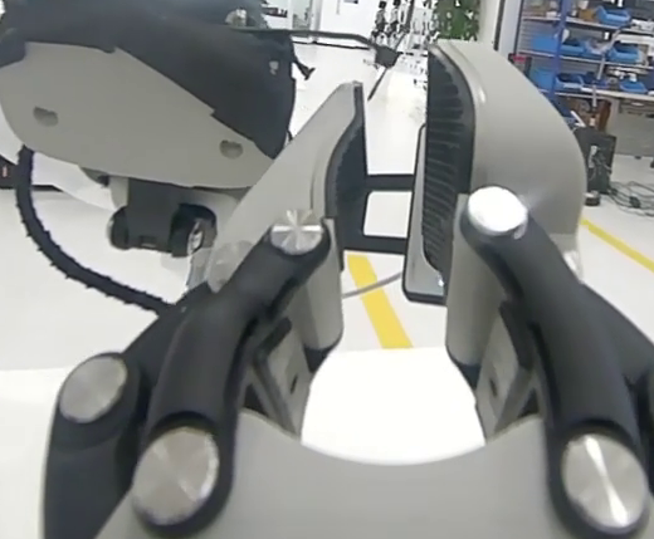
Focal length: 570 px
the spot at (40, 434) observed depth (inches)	21.4
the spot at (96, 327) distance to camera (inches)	77.2
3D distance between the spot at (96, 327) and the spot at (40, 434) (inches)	58.9
